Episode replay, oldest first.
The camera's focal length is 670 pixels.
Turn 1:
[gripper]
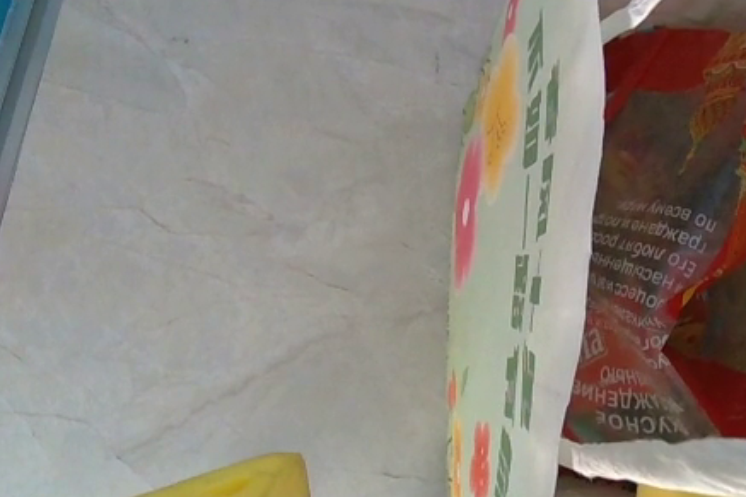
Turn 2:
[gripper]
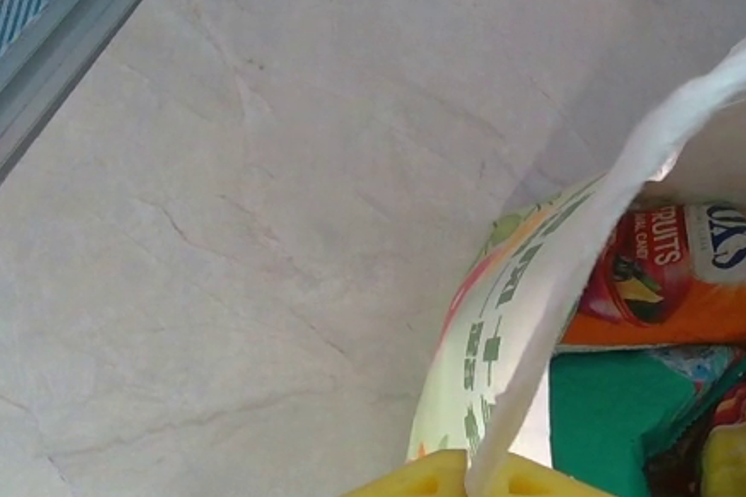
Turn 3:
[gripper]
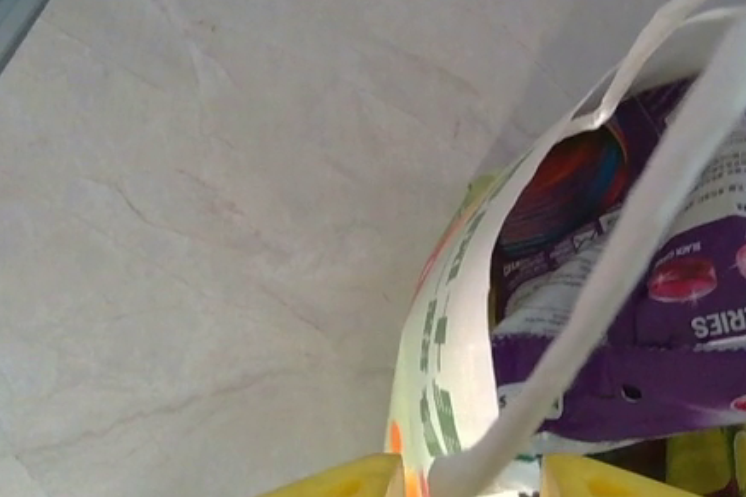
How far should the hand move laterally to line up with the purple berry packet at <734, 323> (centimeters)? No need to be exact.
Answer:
Measured sideways from the fingers, the position of the purple berry packet at <734, 323> is 6 cm to the right.
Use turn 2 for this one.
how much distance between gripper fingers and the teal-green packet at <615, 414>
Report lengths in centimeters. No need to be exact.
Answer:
From the end effector fingertips to the teal-green packet at <615, 414> it is 16 cm.
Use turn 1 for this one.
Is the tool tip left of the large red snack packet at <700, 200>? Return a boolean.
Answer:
True
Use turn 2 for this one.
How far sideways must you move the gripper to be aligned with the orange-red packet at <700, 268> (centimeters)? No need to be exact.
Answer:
The side offset from the fingertips to the orange-red packet at <700, 268> works out to 9 cm to the right.
